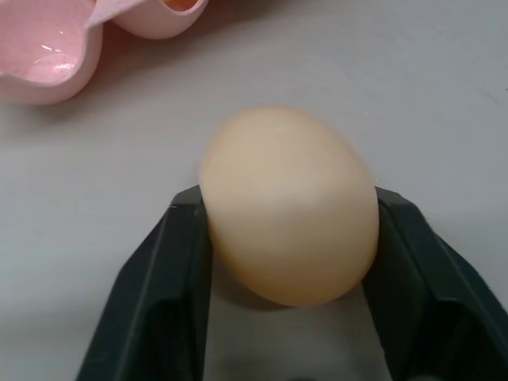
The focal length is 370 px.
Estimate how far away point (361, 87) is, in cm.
13.5
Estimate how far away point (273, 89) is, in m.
0.131
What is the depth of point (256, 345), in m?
0.084
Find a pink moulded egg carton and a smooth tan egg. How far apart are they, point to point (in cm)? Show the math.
Pink moulded egg carton: at (29, 51), depth ≈ 12.1 cm
Smooth tan egg: at (289, 207), depth ≈ 7.1 cm
Gap across the image ≈ 9.3 cm
Depth gap = 12.1 - 7.1 = 5.0 cm
Total distance = √(gap across the image² + depth gap²) = √(9.3² + 5.0²) = 10.6 cm
